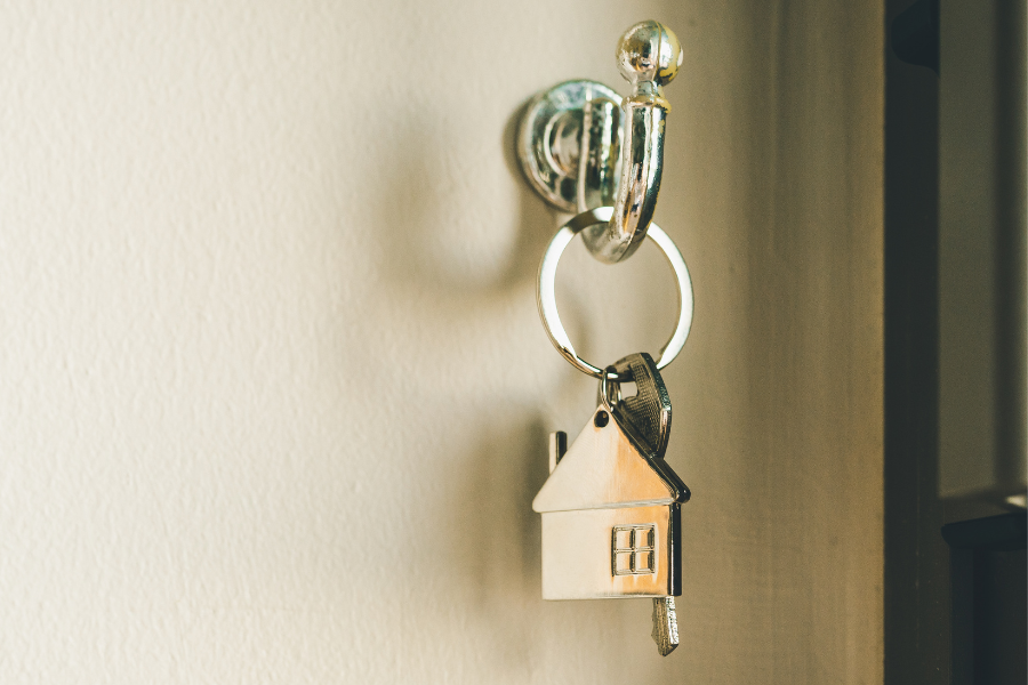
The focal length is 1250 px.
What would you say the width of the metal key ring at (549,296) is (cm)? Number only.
3.1

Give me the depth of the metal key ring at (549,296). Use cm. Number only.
24.6

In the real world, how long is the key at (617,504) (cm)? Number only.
5.4

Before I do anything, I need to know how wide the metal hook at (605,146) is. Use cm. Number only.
3.0

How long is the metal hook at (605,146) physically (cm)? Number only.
4.8

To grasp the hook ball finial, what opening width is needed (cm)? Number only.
1.2

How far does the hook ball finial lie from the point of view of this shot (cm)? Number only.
23.0

